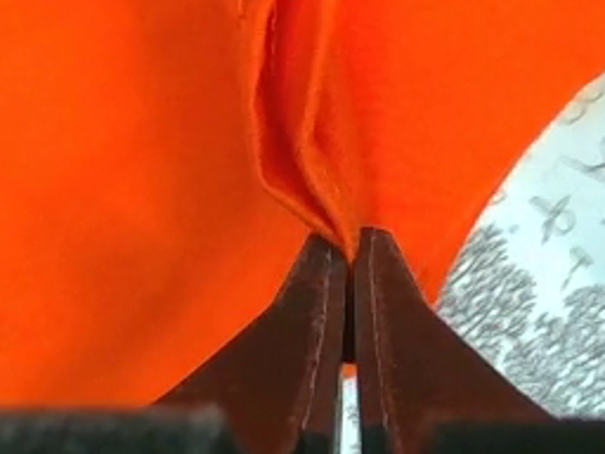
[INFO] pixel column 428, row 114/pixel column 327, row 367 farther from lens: pixel column 428, row 114
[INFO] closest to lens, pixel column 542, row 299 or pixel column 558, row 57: pixel column 558, row 57
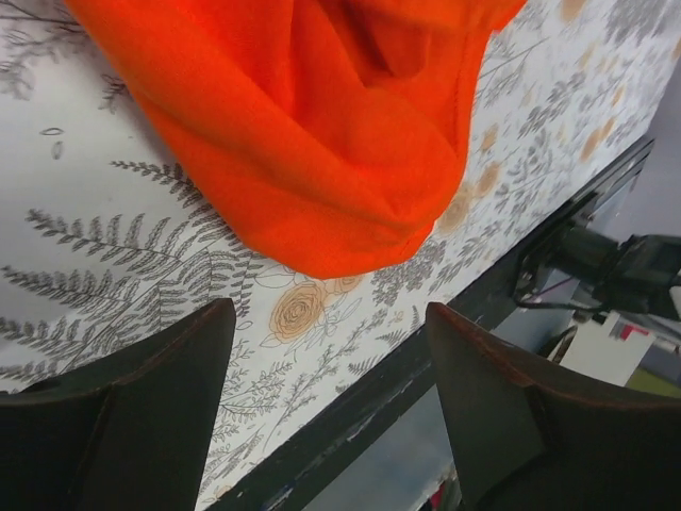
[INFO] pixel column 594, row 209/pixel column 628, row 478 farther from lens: pixel column 594, row 209
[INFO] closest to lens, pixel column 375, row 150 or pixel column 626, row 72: pixel column 375, row 150
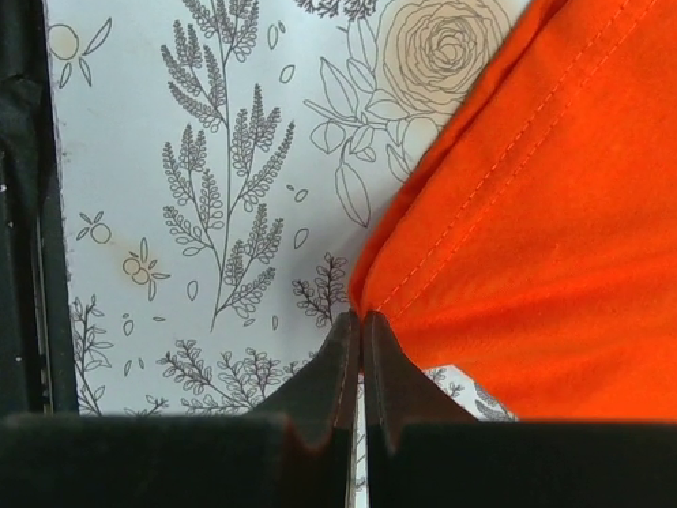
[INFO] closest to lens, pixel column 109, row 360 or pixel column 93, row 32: pixel column 93, row 32
